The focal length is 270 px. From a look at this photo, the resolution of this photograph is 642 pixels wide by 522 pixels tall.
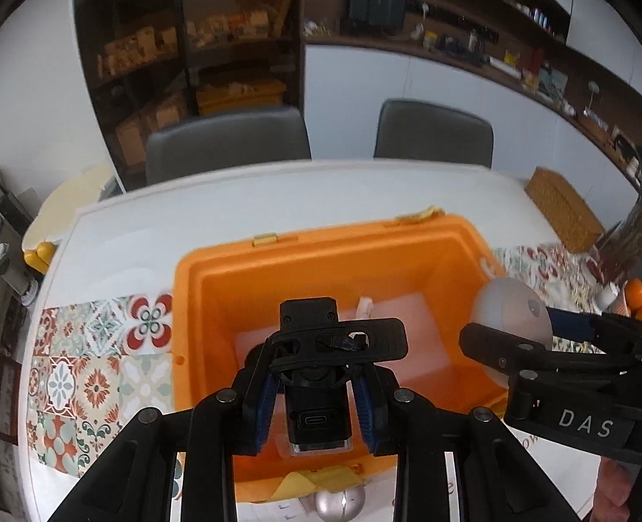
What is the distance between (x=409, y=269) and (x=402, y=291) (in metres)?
0.05

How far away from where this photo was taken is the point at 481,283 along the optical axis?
23.5cm

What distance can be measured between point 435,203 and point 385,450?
530 mm

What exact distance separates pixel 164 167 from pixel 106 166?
1056mm

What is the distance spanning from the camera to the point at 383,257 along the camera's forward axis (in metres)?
0.26

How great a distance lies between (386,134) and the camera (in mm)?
593

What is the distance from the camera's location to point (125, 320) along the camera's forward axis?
31.5 cm

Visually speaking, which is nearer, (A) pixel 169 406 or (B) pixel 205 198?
(A) pixel 169 406

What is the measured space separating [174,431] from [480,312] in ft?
0.50

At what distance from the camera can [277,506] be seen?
18.3 centimetres

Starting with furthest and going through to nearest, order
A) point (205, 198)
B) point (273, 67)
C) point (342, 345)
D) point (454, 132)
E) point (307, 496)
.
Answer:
point (273, 67)
point (454, 132)
point (205, 198)
point (307, 496)
point (342, 345)

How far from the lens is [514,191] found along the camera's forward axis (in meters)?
0.60

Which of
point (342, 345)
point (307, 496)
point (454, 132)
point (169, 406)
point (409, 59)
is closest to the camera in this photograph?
point (342, 345)

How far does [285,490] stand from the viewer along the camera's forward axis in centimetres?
10.5

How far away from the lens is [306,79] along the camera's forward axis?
0.78m

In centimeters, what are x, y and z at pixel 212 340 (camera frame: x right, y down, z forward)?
(-9.3, 6.6, 20.8)

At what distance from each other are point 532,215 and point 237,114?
0.77 m

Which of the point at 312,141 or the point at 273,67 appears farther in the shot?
the point at 273,67

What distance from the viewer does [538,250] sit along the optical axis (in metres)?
0.46

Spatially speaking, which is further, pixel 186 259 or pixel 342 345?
pixel 186 259

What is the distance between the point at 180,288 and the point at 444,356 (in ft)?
1.00

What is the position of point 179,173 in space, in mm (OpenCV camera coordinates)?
(-319, -204, 527)

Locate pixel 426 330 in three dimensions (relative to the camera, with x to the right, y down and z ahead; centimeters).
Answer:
(13.8, 8.8, 32.0)
